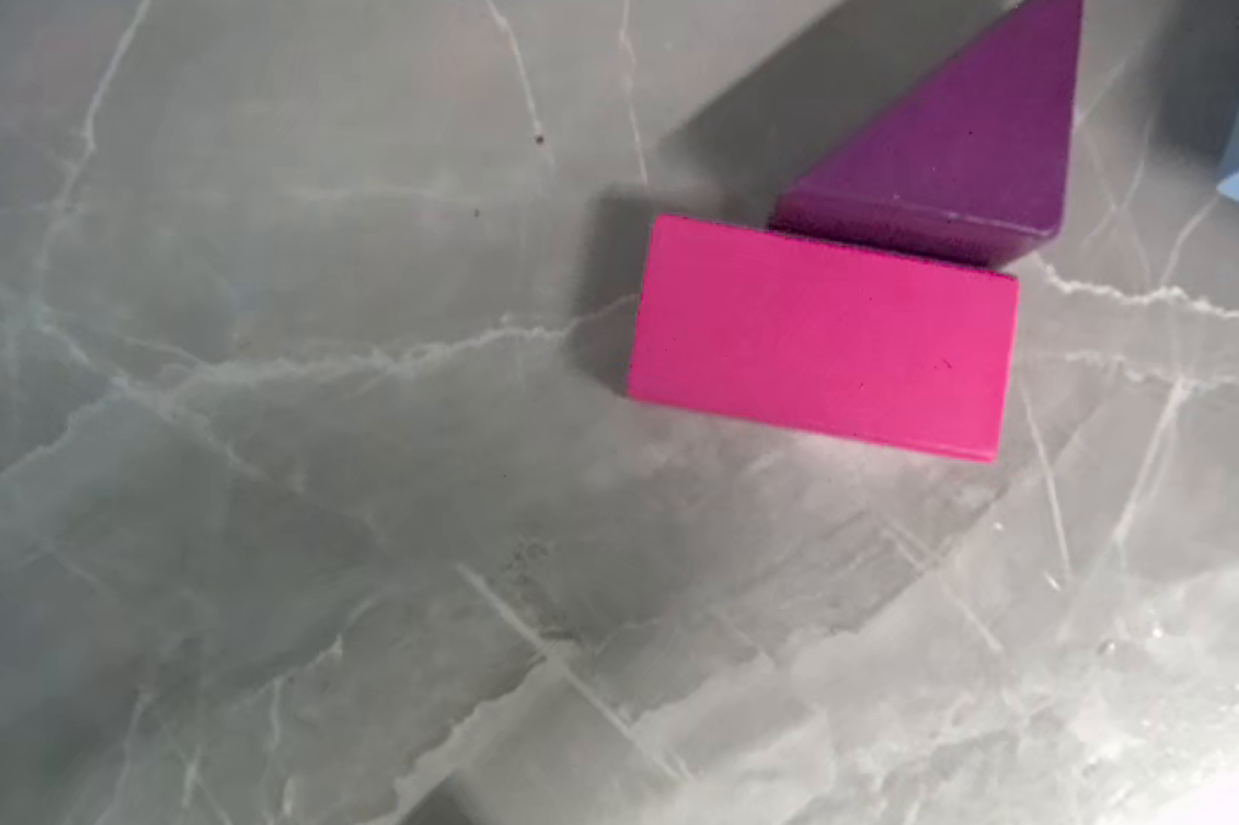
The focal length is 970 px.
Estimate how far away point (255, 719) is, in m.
0.164
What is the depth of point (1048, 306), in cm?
17.1
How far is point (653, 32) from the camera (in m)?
0.175
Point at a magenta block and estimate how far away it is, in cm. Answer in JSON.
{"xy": [785, 329], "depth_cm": 15.2}
